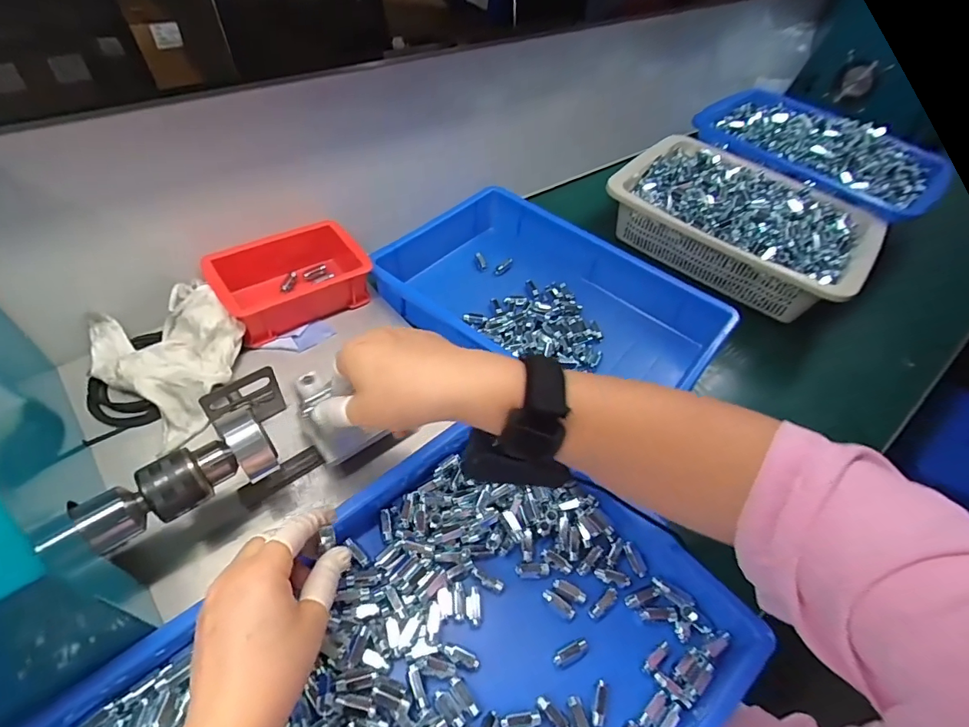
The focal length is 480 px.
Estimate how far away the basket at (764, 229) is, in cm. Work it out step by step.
Edges: (611, 177), (863, 285)
True size: about 39.3 cm
Apparent size = sqrt((863 - 611)^2 + (285 - 177)^2) = 274 px
Distance = focal length * true size / apparent size = 480 * 39.3 / 274 = 68.8 cm
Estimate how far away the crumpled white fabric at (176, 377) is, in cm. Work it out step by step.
Edges: (175, 285), (175, 448)
True size: about 15.2 cm
Apparent size = 448 - 285 = 163 px
Distance = focal length * true size / apparent size = 480 * 15.2 / 163 = 44.8 cm
